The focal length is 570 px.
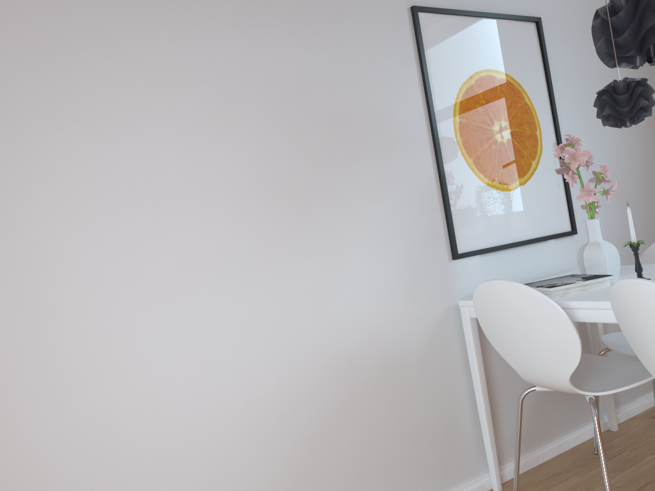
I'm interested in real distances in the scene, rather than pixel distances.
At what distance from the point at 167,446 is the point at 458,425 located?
3.82ft

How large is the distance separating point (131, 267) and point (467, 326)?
1.31 m

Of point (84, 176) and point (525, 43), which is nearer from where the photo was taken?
point (84, 176)

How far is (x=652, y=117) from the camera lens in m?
3.14

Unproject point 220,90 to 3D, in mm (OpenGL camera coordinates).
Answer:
(-299, 493, -1879)

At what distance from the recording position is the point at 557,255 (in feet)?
8.66

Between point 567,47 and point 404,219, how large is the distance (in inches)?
55.3

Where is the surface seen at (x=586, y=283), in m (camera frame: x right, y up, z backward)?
(0.96, -0.15, -1.97)

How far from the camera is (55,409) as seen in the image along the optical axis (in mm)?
1552

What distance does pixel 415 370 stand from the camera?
2.17 meters

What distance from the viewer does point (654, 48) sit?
1.87 m

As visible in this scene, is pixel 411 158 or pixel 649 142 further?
pixel 649 142

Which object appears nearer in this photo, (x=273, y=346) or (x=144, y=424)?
(x=144, y=424)

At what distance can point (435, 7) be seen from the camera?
7.79 feet

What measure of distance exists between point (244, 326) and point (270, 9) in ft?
3.64

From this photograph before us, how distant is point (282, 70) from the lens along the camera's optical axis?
2.00m

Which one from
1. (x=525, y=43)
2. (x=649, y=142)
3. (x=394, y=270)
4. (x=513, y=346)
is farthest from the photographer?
(x=649, y=142)

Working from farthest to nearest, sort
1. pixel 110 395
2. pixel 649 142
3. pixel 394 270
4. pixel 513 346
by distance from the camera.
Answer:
pixel 649 142
pixel 394 270
pixel 513 346
pixel 110 395

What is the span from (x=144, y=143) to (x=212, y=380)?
0.76 meters

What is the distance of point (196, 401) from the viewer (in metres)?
1.75

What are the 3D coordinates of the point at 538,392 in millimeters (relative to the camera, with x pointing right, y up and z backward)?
(1006, -677, -2496)

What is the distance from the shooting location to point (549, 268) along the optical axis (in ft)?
8.55

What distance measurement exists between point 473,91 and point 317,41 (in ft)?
2.54
